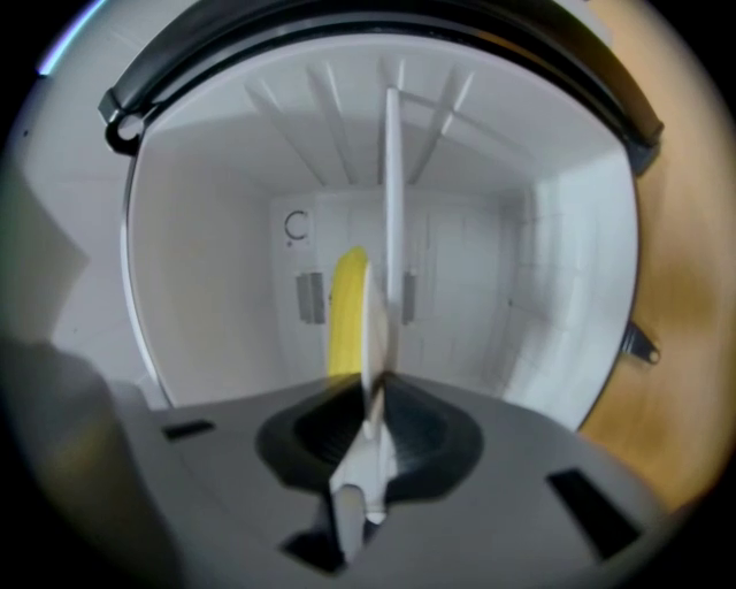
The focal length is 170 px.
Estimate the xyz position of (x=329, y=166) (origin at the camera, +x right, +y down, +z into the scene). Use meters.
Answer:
(-0.045, -0.134, 0.160)

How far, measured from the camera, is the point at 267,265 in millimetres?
243

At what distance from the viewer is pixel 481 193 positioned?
8.31 inches

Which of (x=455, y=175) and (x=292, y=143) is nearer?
(x=292, y=143)

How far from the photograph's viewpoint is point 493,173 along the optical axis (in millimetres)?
148

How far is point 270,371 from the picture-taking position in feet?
0.783

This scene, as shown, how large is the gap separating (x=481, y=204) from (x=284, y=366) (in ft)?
1.415

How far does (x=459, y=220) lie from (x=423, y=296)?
0.127 metres

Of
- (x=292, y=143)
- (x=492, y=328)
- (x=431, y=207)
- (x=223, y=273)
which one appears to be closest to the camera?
(x=292, y=143)

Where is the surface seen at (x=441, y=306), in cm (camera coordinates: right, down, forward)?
(11.0, 2.5, 26.0)

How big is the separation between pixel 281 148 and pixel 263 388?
29.6 centimetres

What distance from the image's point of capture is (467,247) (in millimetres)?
240

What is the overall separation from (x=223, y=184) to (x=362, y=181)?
6.52 inches

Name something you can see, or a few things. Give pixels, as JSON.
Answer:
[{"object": "thin white plate", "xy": [374, 335]}]

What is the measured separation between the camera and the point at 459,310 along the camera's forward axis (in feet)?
0.856

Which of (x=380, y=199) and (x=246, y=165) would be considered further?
(x=380, y=199)

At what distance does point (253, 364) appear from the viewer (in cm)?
20.0

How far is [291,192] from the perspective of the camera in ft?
0.723
